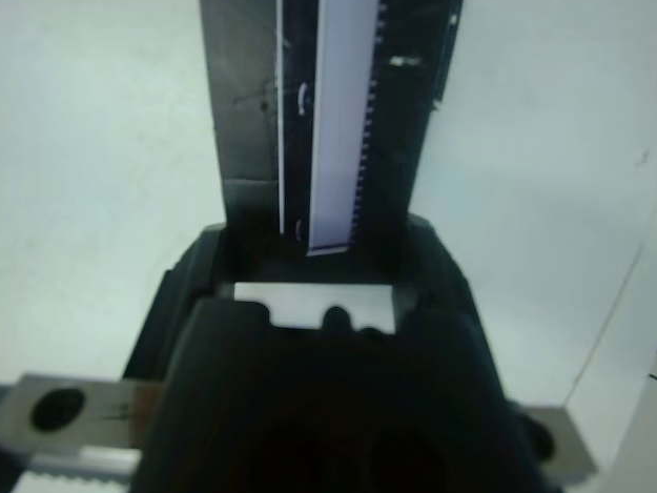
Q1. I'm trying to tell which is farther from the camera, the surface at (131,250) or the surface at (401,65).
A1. The more distant is the surface at (131,250).

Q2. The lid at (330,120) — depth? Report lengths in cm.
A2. The depth is 8.0 centimeters.

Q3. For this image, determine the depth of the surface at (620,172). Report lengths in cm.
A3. 16.8 centimeters.

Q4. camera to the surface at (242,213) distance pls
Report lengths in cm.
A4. About 9.2 centimeters from the camera.

